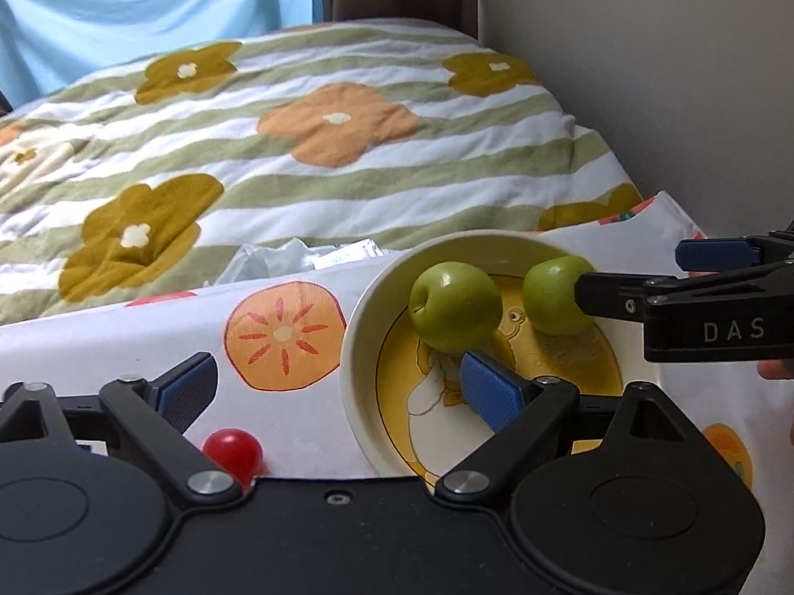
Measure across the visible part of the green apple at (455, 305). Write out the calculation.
Actual span ≈ 5.4 cm
Endpoints: (411, 317), (500, 295)
Span in the image = √((500 − 411)² + (317 − 295)²) = 92 px
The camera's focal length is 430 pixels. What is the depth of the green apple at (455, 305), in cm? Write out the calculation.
Depth = focal length × actual span / span in the image = 430 × 5.4 / 92 = 25.2 cm
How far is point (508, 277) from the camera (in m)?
0.294
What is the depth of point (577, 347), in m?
0.255
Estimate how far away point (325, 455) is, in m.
0.229
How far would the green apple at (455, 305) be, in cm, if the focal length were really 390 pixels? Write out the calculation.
Depth = focal length × actual span / span in the image = 390 × 5.4 / 92 = 22.9 cm
